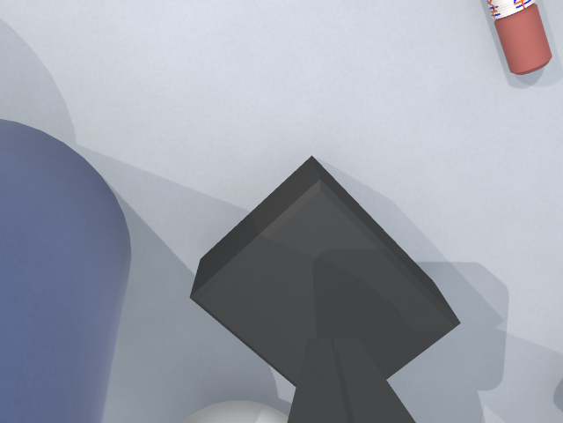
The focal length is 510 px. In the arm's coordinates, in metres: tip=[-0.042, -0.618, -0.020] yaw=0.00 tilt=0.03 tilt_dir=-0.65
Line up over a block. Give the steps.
Block: pixel (319, 279)
Going straight down, the gripper lands at: (318, 307)
Gap right in the image ≈ 0.000 m
Gap up in the image ≈ 0.007 m
Image right, in the arm's axes = (cos(yaw), sin(yaw)) = (cos(0.00), sin(0.00)) = (1.000, 0.000)
Image up, in the arm's axes = (-sin(yaw), cos(yaw)) = (0.000, 1.000)
Move = gap right × image right + gap up × image up = 0.000 × (1.000, 0.000) + 0.007 × (0.000, 1.000) = (0.000, 0.007) m
Goal = tip + move = (-0.042, -0.618) + (0.000, 0.007) = (-0.042, -0.611) m
Length of the move = √(0.000² + 0.007²) = 0.007 m
Lined up before the move (within 0.02 m)? 0.007 < 0.02, so yes
